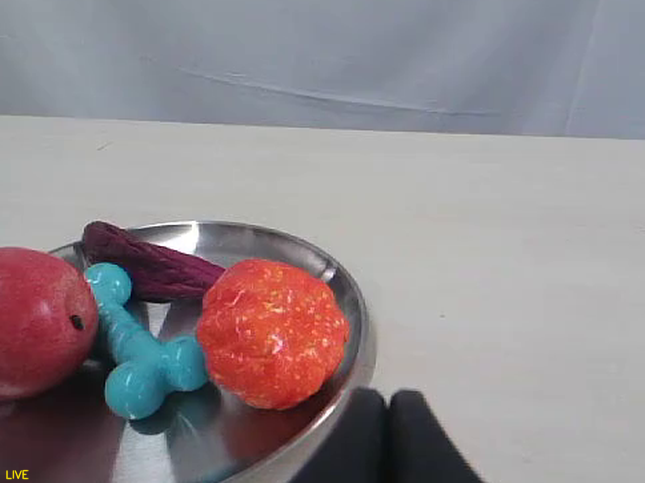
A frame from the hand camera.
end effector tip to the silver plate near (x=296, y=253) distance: 359mm
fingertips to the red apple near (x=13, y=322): 265mm
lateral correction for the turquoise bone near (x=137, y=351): left 128mm
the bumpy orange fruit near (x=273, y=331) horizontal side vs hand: left
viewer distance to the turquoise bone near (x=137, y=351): 363mm
